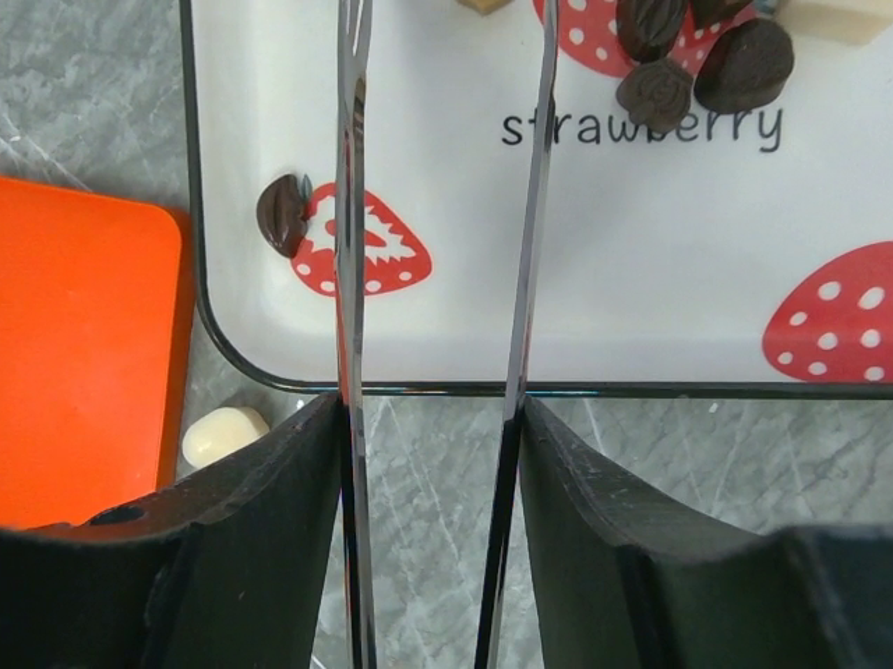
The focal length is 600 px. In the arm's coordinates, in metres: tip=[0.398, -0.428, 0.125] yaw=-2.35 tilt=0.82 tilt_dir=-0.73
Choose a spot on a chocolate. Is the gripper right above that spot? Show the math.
Chocolate: at (748, 63)
Going straight down, the gripper lands at: (457, 362)
Offset right in the image ≈ 0.107 m
Offset up in the image ≈ 0.114 m
Image right, in the arm's axes = (cos(yaw), sin(yaw)) = (cos(-2.35), sin(-2.35)) = (-0.703, -0.711)
Image up, in the arm's axes = (-sin(yaw), cos(yaw)) = (0.711, -0.703)
Move = offset right × image right + offset up × image up = 0.107 × (-0.703, -0.711) + 0.114 × (0.711, -0.703) = (0.006, -0.156) m
New position = tip + move = (0.398, -0.428) + (0.006, -0.156) = (0.404, -0.584) m
Length of the move = √(0.006² + (-0.156)²) = 0.156 m
Lined up (within 0.02 m)? 0.156 ≥ 0.02, so no
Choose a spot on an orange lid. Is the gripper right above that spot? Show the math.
Orange lid: at (29, 296)
Going straight down, the gripper lands at: (457, 362)
Offset right in the image ≈ -0.190 m
Offset up in the image ≈ 0.026 m
Image right, in the arm's axes = (cos(yaw), sin(yaw)) = (cos(-2.35), sin(-2.35)) = (-0.703, -0.711)
Image up, in the arm's axes = (-sin(yaw), cos(yaw)) = (0.711, -0.703)
Move = offset right × image right + offset up × image up = -0.190 × (-0.703, -0.711) + 0.026 × (0.711, -0.703) = (0.152, 0.117) m
New position = tip + move = (0.398, -0.428) + (0.152, 0.117) = (0.550, -0.311) m
Length of the move = √(0.152² + 0.117²) = 0.192 m
Lined up (within 0.02 m)? 0.192 ≥ 0.02, so no
